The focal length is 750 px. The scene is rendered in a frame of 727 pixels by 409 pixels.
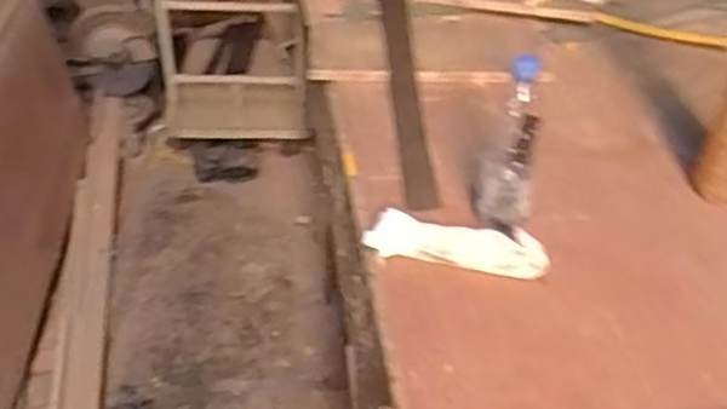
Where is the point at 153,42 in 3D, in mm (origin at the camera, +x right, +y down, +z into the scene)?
(-725, -558, 2595)

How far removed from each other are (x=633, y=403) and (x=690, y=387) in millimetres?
74

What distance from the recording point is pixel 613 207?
105.7 centimetres

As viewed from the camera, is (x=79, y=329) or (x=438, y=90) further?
(x=79, y=329)

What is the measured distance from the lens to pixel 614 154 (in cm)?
115.7

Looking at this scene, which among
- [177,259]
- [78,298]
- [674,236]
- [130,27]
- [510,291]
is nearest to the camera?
[510,291]

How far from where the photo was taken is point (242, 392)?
1836 millimetres

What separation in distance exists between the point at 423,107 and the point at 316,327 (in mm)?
945

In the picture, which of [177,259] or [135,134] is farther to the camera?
[135,134]

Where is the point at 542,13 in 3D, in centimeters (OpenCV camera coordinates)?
(35.6, -38.0, 149.7)

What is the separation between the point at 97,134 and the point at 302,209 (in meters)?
0.79

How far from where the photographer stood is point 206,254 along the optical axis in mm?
2276

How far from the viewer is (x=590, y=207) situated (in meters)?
1.05

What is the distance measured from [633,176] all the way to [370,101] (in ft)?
1.44

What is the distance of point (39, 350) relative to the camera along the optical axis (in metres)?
1.91

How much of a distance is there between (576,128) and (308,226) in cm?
129.9

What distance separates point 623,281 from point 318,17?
0.85m

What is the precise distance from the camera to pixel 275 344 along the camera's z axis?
1.96 m

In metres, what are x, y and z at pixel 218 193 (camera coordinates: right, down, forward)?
(-0.478, -0.038, 2.483)

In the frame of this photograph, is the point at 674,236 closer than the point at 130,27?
Yes

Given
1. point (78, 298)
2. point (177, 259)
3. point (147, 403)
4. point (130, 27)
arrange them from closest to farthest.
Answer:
point (147, 403)
point (78, 298)
point (177, 259)
point (130, 27)

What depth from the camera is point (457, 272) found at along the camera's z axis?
91.2 centimetres

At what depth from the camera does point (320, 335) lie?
2026 mm
